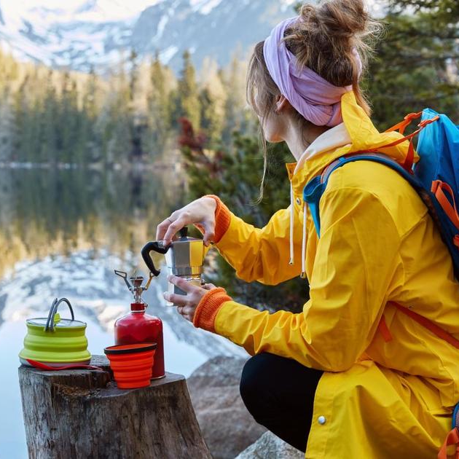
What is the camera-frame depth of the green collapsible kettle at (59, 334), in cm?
242.0
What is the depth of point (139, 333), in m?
2.430
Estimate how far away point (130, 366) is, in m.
2.350
